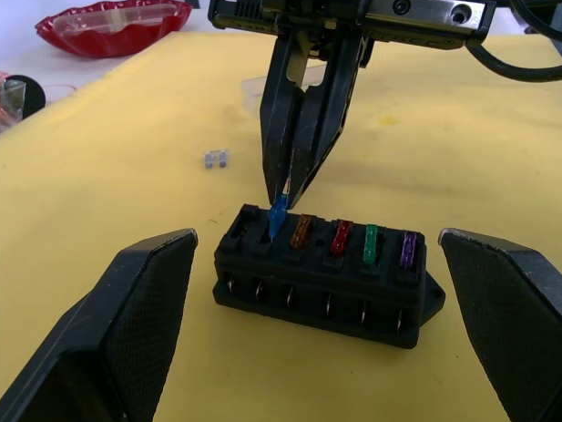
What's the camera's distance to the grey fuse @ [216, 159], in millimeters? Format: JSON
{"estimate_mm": 263}
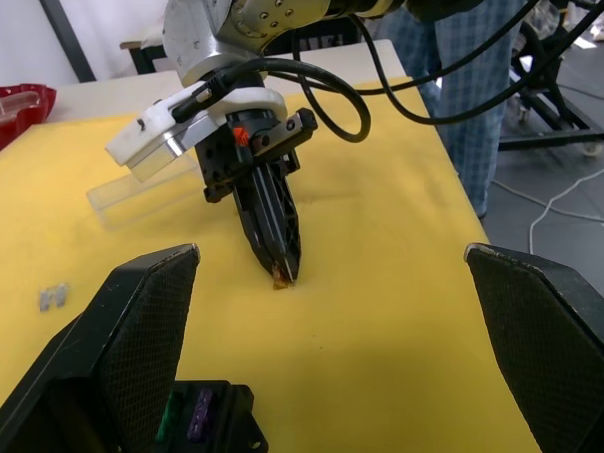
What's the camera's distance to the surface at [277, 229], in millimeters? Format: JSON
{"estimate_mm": 237}
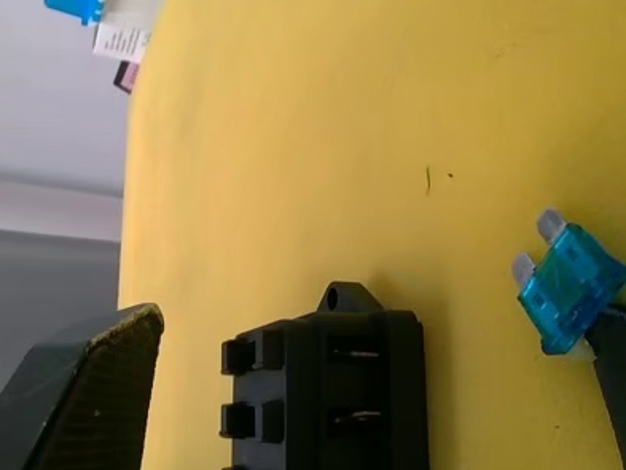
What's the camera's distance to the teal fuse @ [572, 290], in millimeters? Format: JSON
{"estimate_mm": 94}
